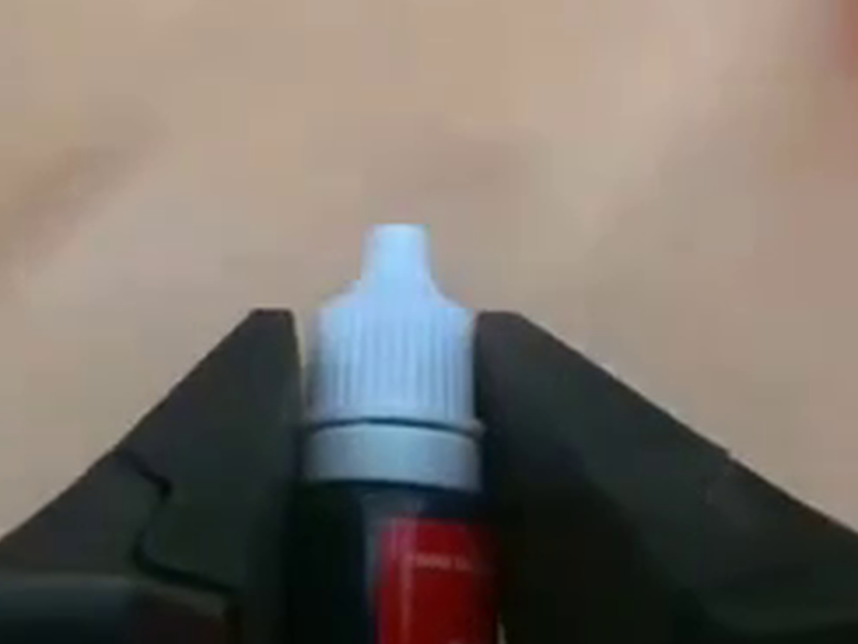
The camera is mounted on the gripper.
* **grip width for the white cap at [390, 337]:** 13 mm
